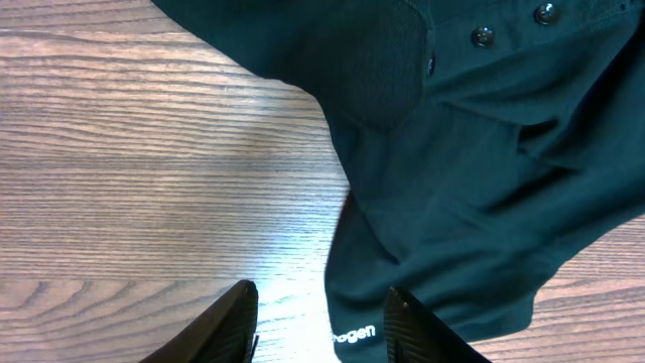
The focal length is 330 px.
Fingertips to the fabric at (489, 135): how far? ~15.6 centimetres
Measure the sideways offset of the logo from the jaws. 3.2 centimetres to the right
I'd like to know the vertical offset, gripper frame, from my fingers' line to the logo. 12.9 centimetres down
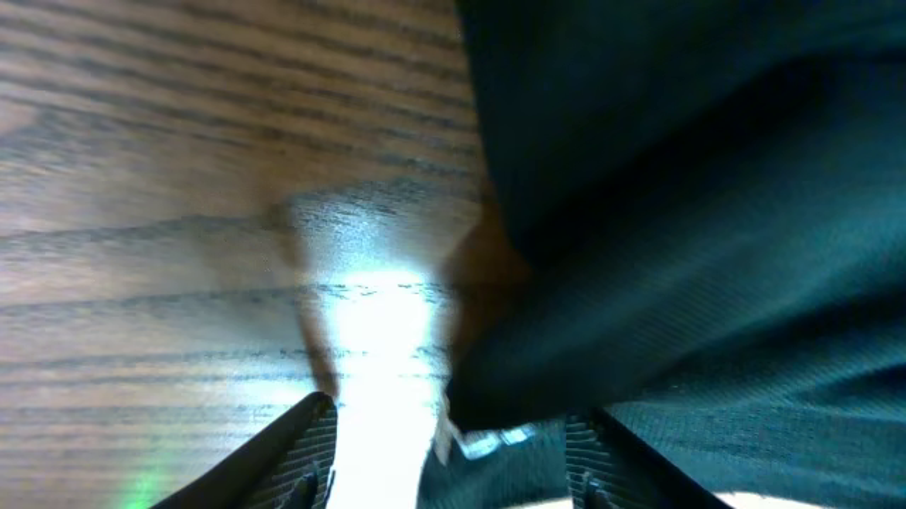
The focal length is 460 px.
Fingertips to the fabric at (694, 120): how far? ~7.0 centimetres
